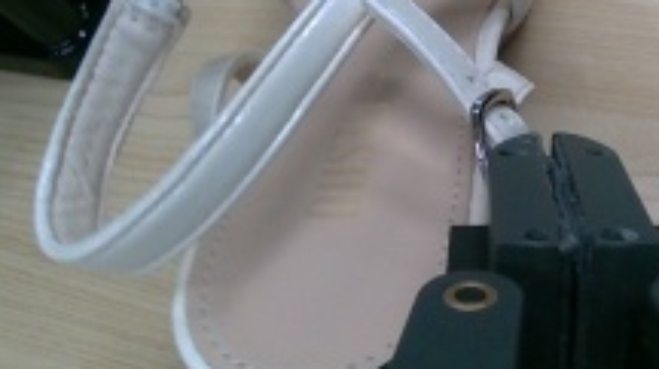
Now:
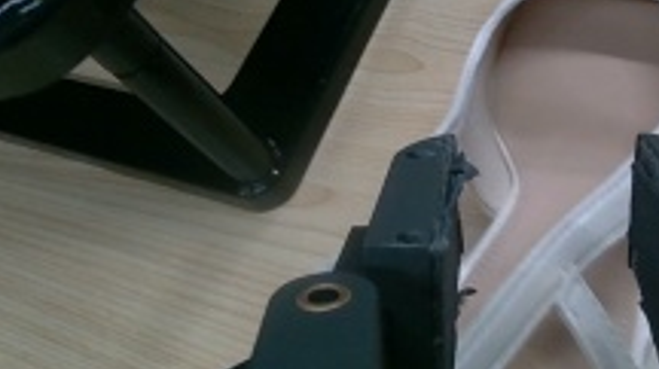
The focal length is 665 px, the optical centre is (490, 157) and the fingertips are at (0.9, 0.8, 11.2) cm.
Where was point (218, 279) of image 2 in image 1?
[26, 149]
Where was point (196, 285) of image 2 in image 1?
[3, 157]
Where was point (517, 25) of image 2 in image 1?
out of view
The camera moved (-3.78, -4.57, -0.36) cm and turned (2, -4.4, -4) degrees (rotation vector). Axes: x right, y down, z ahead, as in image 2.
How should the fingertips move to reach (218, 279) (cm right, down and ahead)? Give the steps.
In image 1: (26, 149)
Lens distortion: small
Without the rotation = (26, 149) rotated by (-2, 4.4, 4) degrees = (99, 143)
Parallax in y = 143 - 279 = -136 px
Pixels from centre = 143 - 157 = -14 px
Depth = (focal length · move down - pixels from centre · move ahead) / parallax = (665 · (-4.57) - (-14) · (-0.36)) / (-136) = (-3039.05 - 5.04) / (-136) = -3044.09 / (-136) = 22.4 cm
Right of the camera = (x - centre x) · depth / focal length = (218 - 490) · 22.4 / 665 = -9.2 cm
Down from the camera = (y - centre y) · depth / focal length = (279 - 157) · 22.4 / 665 = 4.1 cm
From the fingertips = (right, down, depth) - fingertips = (-9.2, 4.1, 22.4) - (0.9, 0.8, 11.2) = (-10.1, 3.3, 11.2) cm
Between the fingers? no
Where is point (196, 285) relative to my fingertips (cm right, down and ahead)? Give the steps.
In image 1: (3, 157)
Lens distortion: small
Without the rotation = (3, 157) rotated by (-2, 4.4, 4) degrees = (78, 149)
Parallax in y = 149 - 285 = -136 px
Pixels from centre = 149 - 157 = -8 px
Depth = (focal length · move down - pixels from centre · move ahead) / parallax = (665 · (-4.57) - (-8) · (-0.36)) / (-136) = (-3039.05 - 2.88) / (-136) = -3041.93 / (-136) = 22.4 cm
Right of the camera = (x - centre x) · depth / focal length = (196 - 490) · 22.4 / 665 = -9.9 cm
Down from the camera = (y - centre y) · depth / focal length = (285 - 157) · 22.4 / 665 = 4.3 cm
From the fingertips = (right, down, depth) - fingertips = (-9.9, 4.3, 22.4) - (0.9, 0.8, 11.2) = (-10.8, 3.5, 11.2) cm
Between the fingers? no
